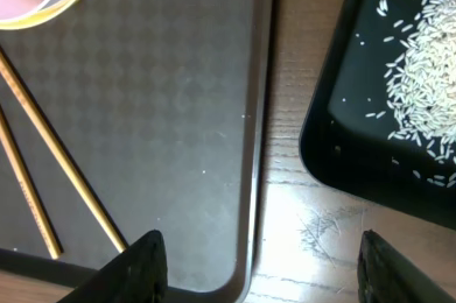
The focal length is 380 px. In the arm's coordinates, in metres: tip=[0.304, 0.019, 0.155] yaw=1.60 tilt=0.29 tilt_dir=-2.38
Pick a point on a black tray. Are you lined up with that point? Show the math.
Black tray: at (348, 150)
Spot straight below the gripper: (303, 140)
Error right in the image ≈ 0.027 m
Error up in the image ≈ -0.015 m
Image right, in the arm's axes = (cos(yaw), sin(yaw)) = (cos(1.60), sin(1.60)) = (-0.029, 1.000)
Image up, in the arm's axes = (-sin(yaw), cos(yaw)) = (-1.000, -0.029)
Move = error right · image right + error up · image up = 0.027 · (-0.029, 1.000) + (-0.015) · (-1.000, -0.029) = (0.014, 0.027) m
Target = tip + move = (0.304, 0.019) + (0.014, 0.027) = (0.318, 0.046) m
Distance to move = √(0.014² + 0.027²) = 0.030 m
Lined up (within 0.02 m)? 0.030 ≥ 0.02, so no
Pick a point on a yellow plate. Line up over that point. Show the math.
Yellow plate: at (60, 9)
Spot straight below the gripper: (303, 140)
Error right in the image ≈ -0.163 m
Error up in the image ≈ 0.076 m
Image right, in the arm's axes = (cos(yaw), sin(yaw)) = (cos(1.60), sin(1.60)) = (-0.029, 1.000)
Image up, in the arm's axes = (-sin(yaw), cos(yaw)) = (-1.000, -0.029)
Move = error right · image right + error up · image up = -0.163 · (-0.029, 1.000) + 0.076 · (-1.000, -0.029) = (-0.071, -0.165) m
Target = tip + move = (0.304, 0.019) + (-0.071, -0.165) = (0.233, -0.146) m
Distance to move = √((-0.071)² + (-0.165)²) = 0.180 m
Lined up to begin with (within 0.02 m)? 0.180 ≥ 0.02, so no
